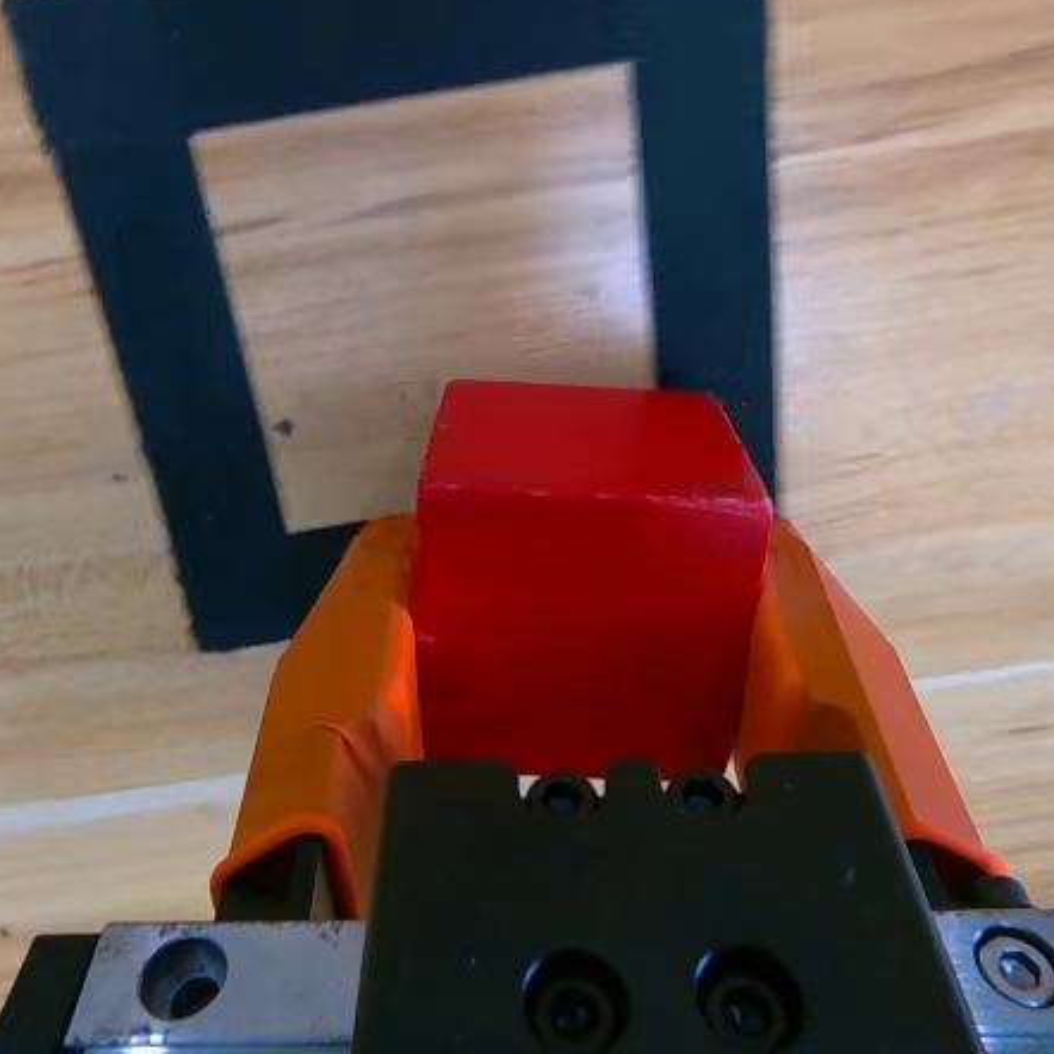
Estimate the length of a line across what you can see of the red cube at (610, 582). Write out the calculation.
Actual span ≈ 4.0 cm
Edge pixels: (416, 573), (759, 590)
Apparent span = √((759 - 416)² + (590 - 573)²) = 343 px
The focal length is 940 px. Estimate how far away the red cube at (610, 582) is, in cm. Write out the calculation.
Distance = focal length · actual span / apparent span = 940 · 4.0 / 343 = 11.0 cm
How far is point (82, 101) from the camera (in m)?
0.129
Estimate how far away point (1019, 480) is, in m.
0.158
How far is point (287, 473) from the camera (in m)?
0.151
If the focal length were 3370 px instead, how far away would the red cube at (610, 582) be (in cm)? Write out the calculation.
Distance = focal length · actual span / apparent span = 3370 · 4.0 / 343 = 39.3 cm
